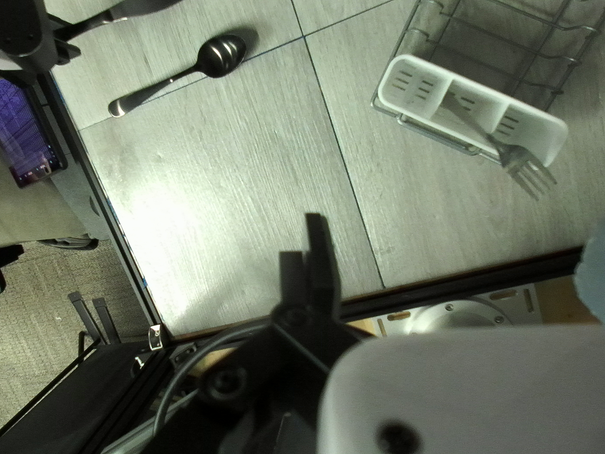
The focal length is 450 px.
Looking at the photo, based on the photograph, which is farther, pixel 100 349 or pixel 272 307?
pixel 100 349

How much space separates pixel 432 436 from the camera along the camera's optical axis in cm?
7.0

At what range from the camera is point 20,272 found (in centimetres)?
173.7

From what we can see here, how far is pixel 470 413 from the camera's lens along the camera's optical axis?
0.237ft

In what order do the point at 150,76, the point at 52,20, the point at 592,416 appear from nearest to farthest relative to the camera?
the point at 592,416, the point at 52,20, the point at 150,76

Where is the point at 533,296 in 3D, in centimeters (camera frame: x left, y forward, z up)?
(-25.9, 53.3, -7.8)

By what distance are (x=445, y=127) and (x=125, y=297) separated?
5.108ft

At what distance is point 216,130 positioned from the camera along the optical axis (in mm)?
531

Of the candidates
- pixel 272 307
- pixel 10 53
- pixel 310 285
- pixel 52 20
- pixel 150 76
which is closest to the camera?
pixel 310 285

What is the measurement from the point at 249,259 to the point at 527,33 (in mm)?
383

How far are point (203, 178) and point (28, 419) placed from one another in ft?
3.983

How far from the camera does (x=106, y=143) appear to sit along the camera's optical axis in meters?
0.556

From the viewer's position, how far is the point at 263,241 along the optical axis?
567 millimetres

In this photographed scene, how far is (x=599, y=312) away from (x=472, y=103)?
0.991ft

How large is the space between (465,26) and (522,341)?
0.447 m

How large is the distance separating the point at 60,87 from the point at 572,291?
64.5 centimetres

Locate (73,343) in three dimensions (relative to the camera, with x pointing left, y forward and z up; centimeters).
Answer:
(93.7, 180.1, -47.7)

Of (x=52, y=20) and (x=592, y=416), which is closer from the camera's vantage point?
(x=592, y=416)

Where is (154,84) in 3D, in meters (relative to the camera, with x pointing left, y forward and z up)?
(0.173, 0.521, 0.167)

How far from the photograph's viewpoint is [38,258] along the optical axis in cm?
170.0

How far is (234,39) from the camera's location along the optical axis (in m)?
0.476

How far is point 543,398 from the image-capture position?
75mm

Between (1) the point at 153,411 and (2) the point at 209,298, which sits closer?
(1) the point at 153,411
